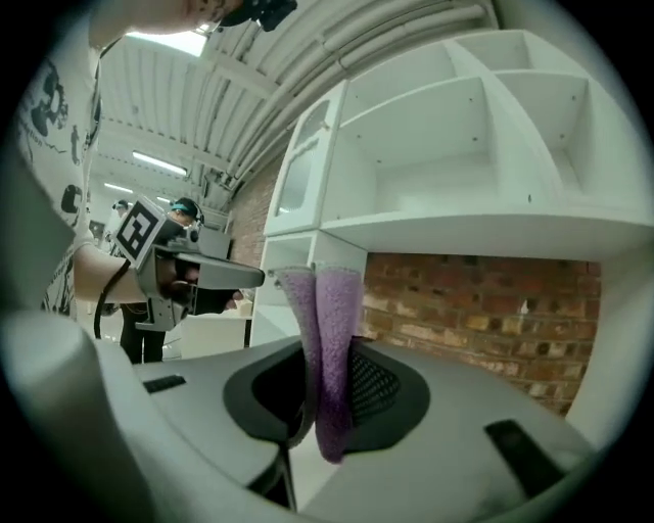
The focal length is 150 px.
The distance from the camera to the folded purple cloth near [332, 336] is 0.085 m.
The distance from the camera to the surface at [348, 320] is 0.092 m.
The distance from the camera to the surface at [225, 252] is 2.155 m.
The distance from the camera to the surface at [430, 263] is 0.435 m.
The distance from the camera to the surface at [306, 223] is 0.347 m.
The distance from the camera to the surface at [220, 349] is 0.875 m.
